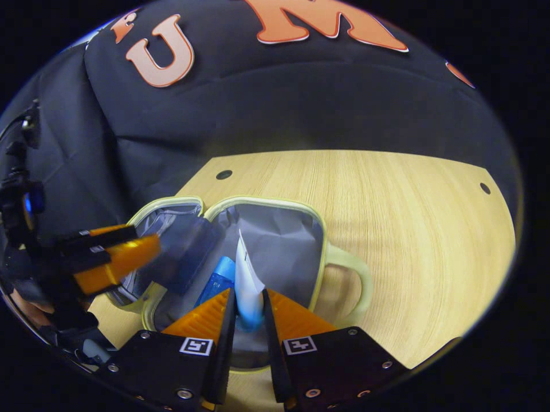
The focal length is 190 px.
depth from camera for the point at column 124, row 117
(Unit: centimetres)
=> 50.3
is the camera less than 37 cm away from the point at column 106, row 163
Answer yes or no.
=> No.
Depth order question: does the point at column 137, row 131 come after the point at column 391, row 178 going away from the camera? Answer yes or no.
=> Yes.
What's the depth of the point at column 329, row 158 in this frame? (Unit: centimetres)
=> 51.2
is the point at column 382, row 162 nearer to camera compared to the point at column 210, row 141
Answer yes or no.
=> Yes.
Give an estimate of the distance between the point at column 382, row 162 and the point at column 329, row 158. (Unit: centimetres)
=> 15.5
